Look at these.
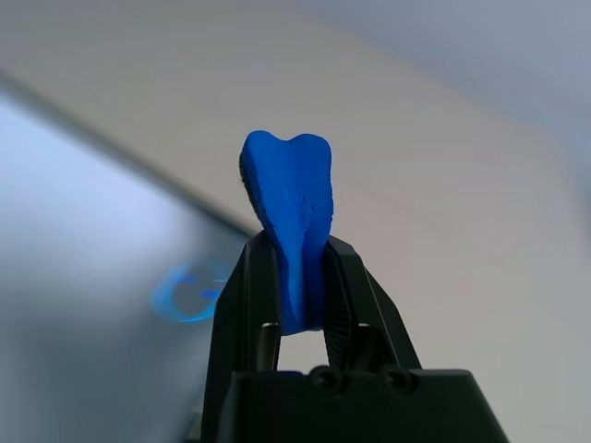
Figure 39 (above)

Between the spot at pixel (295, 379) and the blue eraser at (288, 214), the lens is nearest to the spot at pixel (295, 379).
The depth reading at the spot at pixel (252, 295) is 9 centimetres.
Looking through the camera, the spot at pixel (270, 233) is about 12 centimetres away.
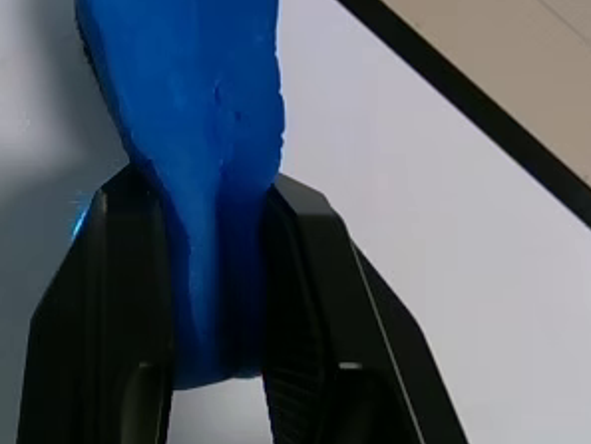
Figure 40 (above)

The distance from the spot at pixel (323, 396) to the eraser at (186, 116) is 5 centimetres.
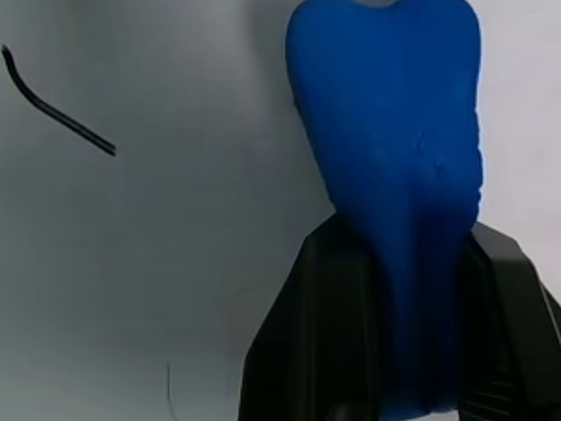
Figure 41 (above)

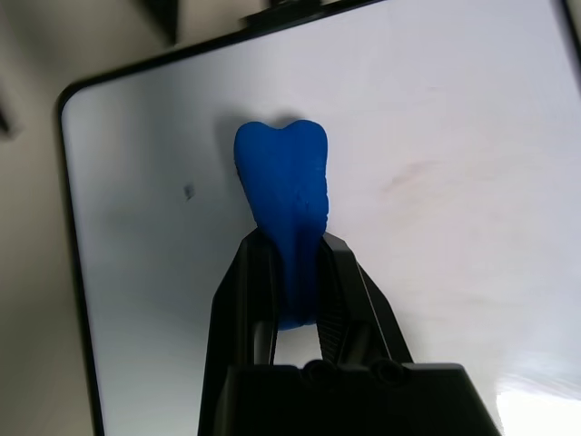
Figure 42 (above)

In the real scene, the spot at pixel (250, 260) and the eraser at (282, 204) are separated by 3 centimetres, point to point.
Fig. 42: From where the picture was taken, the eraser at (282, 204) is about 12 centimetres away.
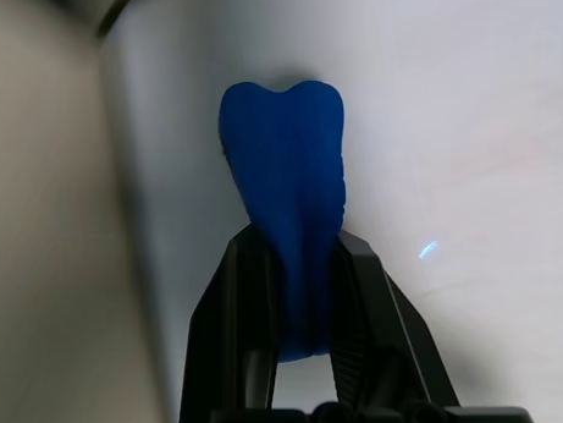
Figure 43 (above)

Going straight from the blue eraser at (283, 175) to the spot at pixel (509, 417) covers 7 centimetres.
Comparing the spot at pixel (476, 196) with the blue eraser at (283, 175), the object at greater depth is the spot at pixel (476, 196).
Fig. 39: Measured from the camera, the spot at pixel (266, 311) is 9 centimetres away.
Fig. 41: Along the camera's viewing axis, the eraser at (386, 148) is 13 centimetres out.
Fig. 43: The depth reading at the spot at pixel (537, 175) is 14 centimetres.
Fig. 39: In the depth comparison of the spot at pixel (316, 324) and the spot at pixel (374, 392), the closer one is the spot at pixel (374, 392).
